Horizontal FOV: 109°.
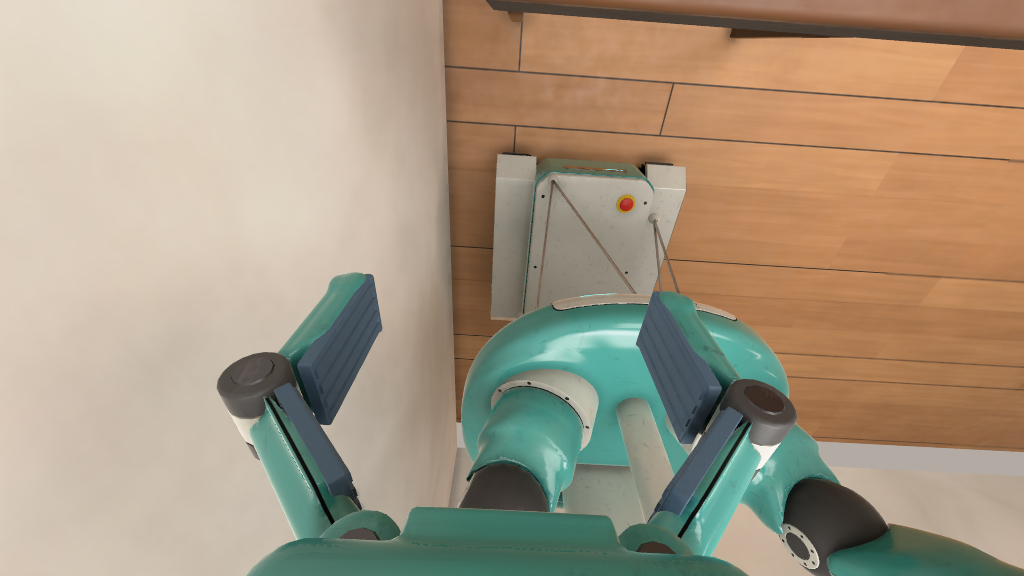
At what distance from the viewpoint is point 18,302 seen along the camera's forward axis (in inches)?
5.71

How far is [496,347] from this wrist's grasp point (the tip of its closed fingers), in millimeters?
432

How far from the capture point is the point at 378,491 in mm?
620

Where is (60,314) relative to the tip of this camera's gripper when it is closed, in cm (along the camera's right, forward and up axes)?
(-19.3, 2.3, -0.4)

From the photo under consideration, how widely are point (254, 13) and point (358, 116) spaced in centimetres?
18.7

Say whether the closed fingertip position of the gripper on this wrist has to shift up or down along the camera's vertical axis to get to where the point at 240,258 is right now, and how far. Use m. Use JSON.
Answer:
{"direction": "up", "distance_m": 0.029}

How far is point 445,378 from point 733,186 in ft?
3.67

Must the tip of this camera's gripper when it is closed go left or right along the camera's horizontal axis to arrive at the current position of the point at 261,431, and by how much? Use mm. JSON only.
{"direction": "left", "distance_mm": 56}

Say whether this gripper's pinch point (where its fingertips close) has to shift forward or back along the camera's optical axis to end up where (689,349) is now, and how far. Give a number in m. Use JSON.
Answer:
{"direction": "back", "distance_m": 0.031}

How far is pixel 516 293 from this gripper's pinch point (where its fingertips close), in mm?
1031

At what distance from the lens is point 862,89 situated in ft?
3.21

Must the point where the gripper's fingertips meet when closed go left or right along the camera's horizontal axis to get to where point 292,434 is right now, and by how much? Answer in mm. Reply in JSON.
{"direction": "left", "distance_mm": 45}

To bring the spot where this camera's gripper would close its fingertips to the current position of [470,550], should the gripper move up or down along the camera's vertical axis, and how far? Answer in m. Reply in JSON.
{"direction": "down", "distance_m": 0.028}

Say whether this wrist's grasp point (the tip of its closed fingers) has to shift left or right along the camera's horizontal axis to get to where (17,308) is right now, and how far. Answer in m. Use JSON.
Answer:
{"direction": "left", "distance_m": 0.192}

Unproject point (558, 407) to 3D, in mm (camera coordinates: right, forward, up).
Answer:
(62, 497, -160)

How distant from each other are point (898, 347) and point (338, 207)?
204.2 cm

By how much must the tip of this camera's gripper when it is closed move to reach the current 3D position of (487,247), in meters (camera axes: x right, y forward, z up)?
(-0.082, 1.116, 0.144)

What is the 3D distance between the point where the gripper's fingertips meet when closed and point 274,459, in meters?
0.08

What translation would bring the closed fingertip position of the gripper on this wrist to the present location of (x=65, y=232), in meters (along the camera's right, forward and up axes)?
(-0.191, 0.023, 0.031)

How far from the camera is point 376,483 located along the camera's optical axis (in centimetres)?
60.6
